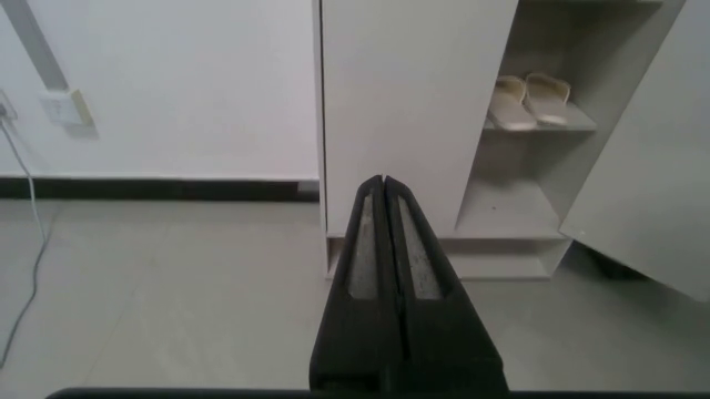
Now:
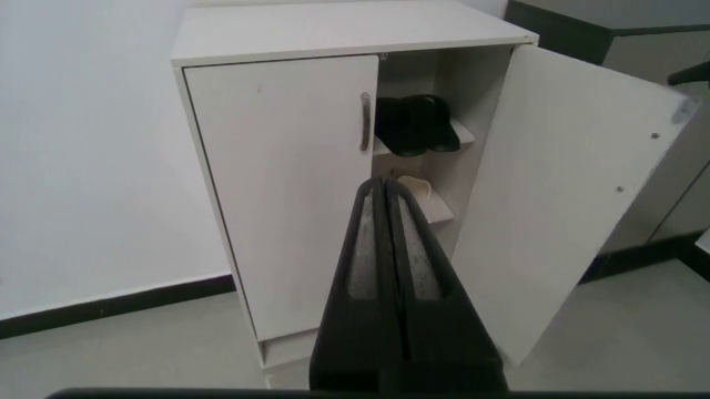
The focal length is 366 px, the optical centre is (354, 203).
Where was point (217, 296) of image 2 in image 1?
[301, 204]
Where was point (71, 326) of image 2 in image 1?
[161, 204]
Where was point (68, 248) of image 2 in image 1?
[170, 112]
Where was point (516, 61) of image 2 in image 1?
out of view
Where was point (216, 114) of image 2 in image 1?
out of view
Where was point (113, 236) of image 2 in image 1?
[212, 106]
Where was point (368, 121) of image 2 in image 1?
out of view
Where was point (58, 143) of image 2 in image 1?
out of view
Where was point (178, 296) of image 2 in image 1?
[262, 195]
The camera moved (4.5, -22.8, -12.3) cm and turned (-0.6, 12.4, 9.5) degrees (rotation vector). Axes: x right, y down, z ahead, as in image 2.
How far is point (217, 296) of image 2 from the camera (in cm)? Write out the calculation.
Same point in image 1: (301, 204)
Lens distortion: small
With the camera's turn undone = (301, 204) rotated by (0.6, -12.4, -9.5) degrees = (217, 216)
Parallax in y = 216 - 296 = -80 px
Pixels from centre = 216 - 203 = 13 px
Depth = (focal length × move down - pixels from centre × move ahead) / parallax = (366 × (-22.8) - 13 × (-12.3)) / (-80) = (-8344.8 - (-159.9)) / (-80) = -8184.9 / (-80) = 102.3 cm
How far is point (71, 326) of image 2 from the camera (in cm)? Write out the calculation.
Same point in image 1: (161, 204)
Lens distortion: small
With the camera's turn undone = (161, 204) rotated by (0.6, -12.4, -9.5) degrees = (48, 244)
Parallax in y = 244 - 326 = -82 px
Pixels from centre = 244 - 203 = 41 px
Depth = (focal length × move down - pixels from centre × move ahead) / parallax = (366 × (-22.8) - 41 × (-12.3)) / (-82) = (-8344.8 - (-504.3)) / (-82) = -7840.5 / (-82) = 95.6 cm
